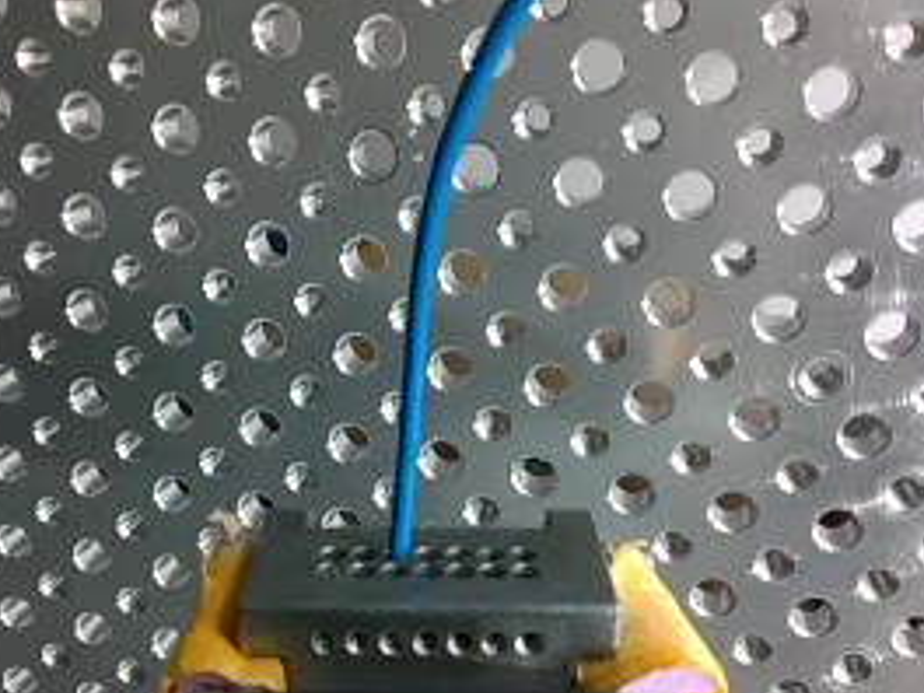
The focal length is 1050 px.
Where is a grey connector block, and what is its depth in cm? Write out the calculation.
Position in the image: (481, 617)
Edges: (243, 602), (617, 602)
Size in the image = 617 - 243 = 374 px
True size ≈ 4.0 cm
Depth = focal length * true size / size in the image = 1050 * 4.0 / 374 = 11.2 cm
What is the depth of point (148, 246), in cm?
21.9
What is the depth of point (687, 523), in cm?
21.5
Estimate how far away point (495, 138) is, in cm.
19.7
